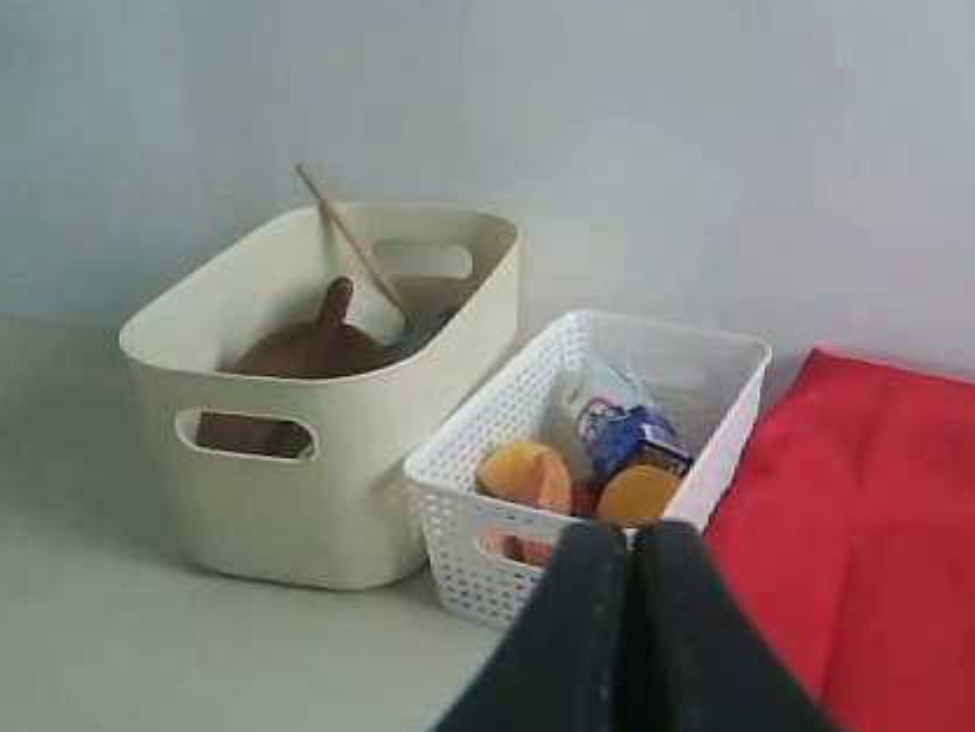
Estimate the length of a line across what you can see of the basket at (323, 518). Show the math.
Physical size ≈ 17.1 cm
Opposite edges: (141, 396), (464, 396)
Size in pixels = 464 − 141 = 323 px
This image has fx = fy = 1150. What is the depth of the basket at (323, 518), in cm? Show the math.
Distance = focal length × physical size / size in pixels = 1150 × 17.1 / 323 = 60.9 cm
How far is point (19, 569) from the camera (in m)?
0.679
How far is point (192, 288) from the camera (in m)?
0.709
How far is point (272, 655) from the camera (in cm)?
60.9
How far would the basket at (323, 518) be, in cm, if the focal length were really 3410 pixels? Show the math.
Distance = focal length × physical size / size in pixels = 3410 × 17.1 / 323 = 180.5 cm
